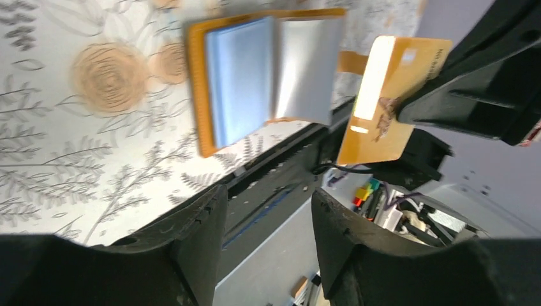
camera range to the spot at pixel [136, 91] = 16.3 centimeters
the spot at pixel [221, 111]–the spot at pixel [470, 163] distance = 69.7 centimeters
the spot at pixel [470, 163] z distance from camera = 66.7 centimeters
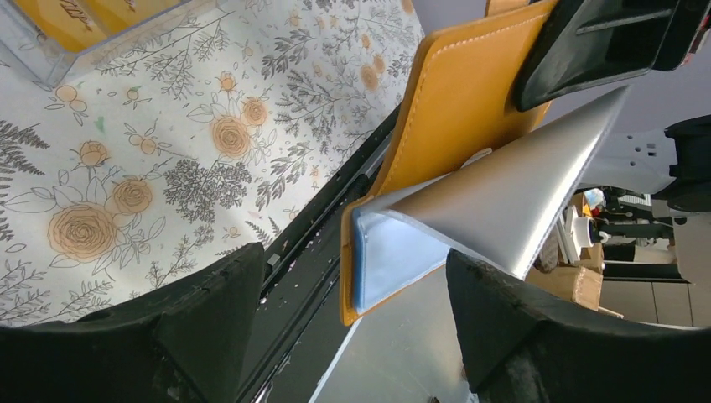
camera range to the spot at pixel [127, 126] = 28.0 centimeters
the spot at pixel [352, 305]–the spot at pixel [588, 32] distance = 15.6 centimeters
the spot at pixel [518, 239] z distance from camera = 12.6 centimeters
